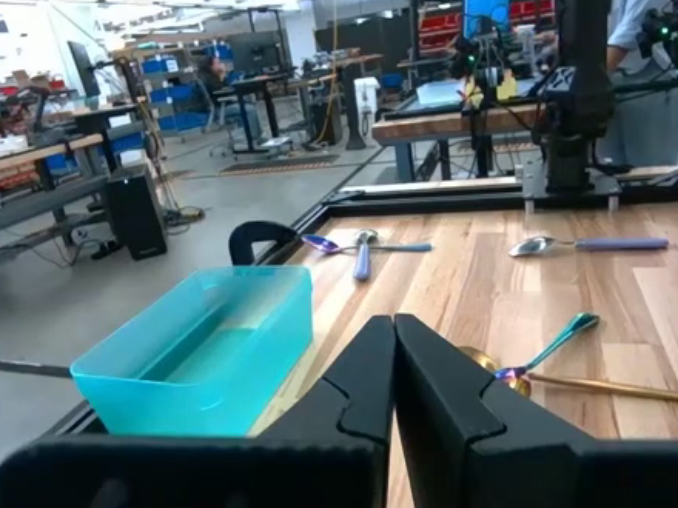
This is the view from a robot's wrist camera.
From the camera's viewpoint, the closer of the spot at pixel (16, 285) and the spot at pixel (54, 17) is the spot at pixel (16, 285).
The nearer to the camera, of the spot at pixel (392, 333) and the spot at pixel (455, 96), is the spot at pixel (392, 333).
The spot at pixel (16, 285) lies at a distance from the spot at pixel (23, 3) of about 2.31 m.
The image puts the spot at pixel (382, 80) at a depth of 5.03 m.
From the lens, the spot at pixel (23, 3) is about 4.05 m away.
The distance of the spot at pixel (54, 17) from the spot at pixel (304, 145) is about 2.62 m.
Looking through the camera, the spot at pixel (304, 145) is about 5.73 m away.
